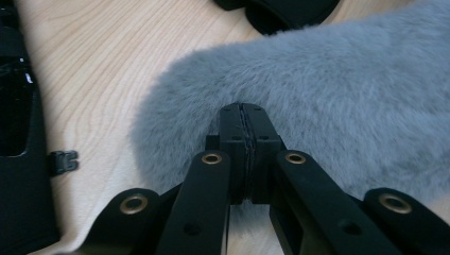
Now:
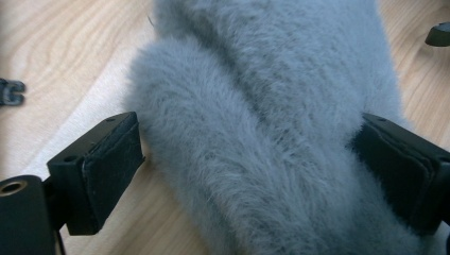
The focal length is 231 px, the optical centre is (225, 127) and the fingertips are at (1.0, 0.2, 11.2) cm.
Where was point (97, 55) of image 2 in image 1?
[125, 117]
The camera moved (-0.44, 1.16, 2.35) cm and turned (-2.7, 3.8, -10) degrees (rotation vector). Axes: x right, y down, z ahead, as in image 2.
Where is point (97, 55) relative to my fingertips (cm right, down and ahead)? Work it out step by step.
Match in image 1: (125, 117)
Lens distortion: small
With the camera's turn undone = (125, 117) rotated by (2.7, -3.8, 10) degrees = (110, 86)
Disparity in y = 86 - 55 = 31 px
Pixels from centre = 86 - 127 = -41 px
Depth = (focal length * move down - pixels from centre * move ahead) / disparity = (231 * 1.16 - (-41) * 2.35) / 31 = (267.96 - (-96.35)) / 31 = 364.31 / 31 = 11.8 cm
Right of the camera = (x - centre x) * depth / focal length = (97 - 225) * 11.8 / 231 = -6.5 cm
Down from the camera = (y - centre y) * depth / focal length = (55 - 127) * 11.8 / 231 = -3.7 cm
From the fingertips = (right, down, depth) - fingertips = (-6.5, -3.7, 11.8) - (1.0, 0.2, 11.2) = (-7.5, -3.9, 0.6) cm
Would closing now pinch that exact spot? no
